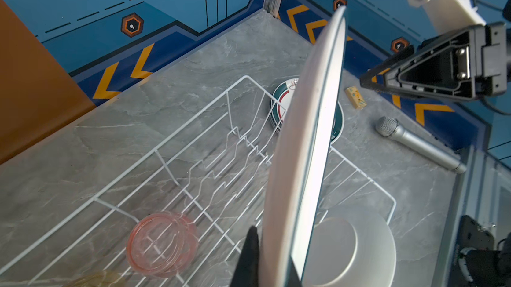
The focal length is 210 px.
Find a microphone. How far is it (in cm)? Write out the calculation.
Location: (387, 127)
Edge pixels: (377, 121), (466, 167)
Apparent size = sqrt((466 - 377)^2 + (167 - 121)^2) = 100 px
Physical size: about 24.0 cm
Depth = focal length * physical size / apparent size = 210 * 24.0 / 100 = 50.4 cm
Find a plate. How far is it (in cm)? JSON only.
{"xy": [285, 89], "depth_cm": 51.4}
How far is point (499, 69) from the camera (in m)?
0.193
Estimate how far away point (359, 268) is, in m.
0.248
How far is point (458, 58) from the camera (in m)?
0.202
